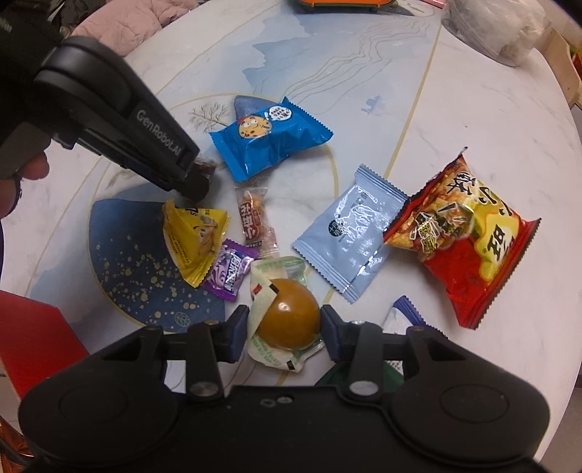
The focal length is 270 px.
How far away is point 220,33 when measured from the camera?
31.8 centimetres

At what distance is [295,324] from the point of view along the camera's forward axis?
0.13 meters

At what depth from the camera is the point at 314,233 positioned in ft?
0.64

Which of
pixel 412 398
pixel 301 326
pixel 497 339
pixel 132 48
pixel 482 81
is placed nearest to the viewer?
pixel 412 398

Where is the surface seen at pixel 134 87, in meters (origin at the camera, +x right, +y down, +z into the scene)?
(-0.057, -0.061, 0.077)

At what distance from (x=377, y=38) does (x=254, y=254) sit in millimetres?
360

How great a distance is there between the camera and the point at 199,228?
0.578 feet

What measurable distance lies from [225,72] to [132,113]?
0.25 metres

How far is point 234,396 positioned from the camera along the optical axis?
5.5cm

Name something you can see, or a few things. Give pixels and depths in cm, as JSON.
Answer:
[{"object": "pale blue sachet", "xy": [351, 233], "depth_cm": 18.5}, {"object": "red-yellow crisp bag", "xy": [466, 237], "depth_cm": 13.8}, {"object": "blue cookie packet", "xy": [268, 140], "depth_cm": 19.5}, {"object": "small red-label snack", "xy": [254, 218], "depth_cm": 19.7}, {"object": "yellow candy bag", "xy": [194, 235], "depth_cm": 17.4}, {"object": "purple candy", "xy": [228, 269], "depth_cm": 19.0}]

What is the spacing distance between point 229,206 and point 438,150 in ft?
0.67

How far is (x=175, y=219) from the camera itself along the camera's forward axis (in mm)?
173

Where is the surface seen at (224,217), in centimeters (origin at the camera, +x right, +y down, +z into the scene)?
(-4.7, -2.4, 20.1)

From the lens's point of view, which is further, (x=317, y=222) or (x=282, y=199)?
(x=282, y=199)

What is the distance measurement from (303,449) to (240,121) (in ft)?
0.70

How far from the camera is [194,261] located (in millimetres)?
183

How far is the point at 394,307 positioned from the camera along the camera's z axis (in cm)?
17.5

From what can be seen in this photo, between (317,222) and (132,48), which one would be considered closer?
(317,222)
